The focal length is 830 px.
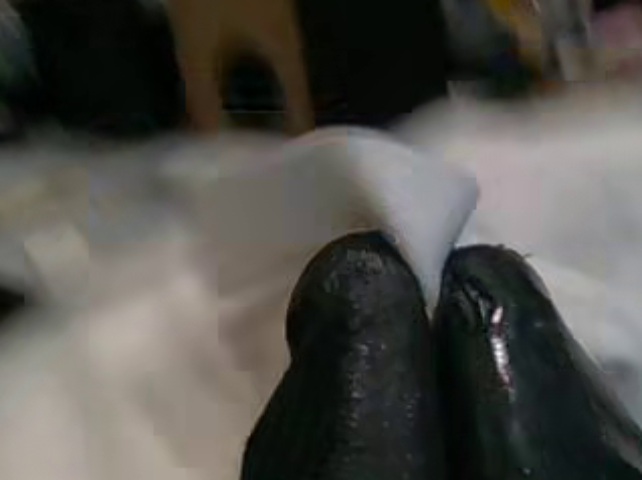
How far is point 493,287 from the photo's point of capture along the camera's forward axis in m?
0.08

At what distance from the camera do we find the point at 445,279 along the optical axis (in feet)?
0.26

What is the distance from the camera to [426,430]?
0.06 meters

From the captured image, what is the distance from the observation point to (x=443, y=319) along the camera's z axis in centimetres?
7.7

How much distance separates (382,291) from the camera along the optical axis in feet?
0.26

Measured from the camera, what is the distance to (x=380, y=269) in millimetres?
83

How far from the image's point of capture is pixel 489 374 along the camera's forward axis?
0.222 feet

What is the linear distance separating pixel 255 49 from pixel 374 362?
0.87 metres

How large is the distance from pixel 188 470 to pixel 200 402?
0.034ft

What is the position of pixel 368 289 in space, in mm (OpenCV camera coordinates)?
(5, 5, 79)

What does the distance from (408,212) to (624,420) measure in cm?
3.0

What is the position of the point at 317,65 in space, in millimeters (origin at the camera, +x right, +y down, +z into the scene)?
(-3, -189, 874)

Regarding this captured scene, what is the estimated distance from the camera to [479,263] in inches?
3.19

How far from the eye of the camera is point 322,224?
0.10 m

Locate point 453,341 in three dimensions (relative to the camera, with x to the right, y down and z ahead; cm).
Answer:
(1.2, 0.9, 7.3)
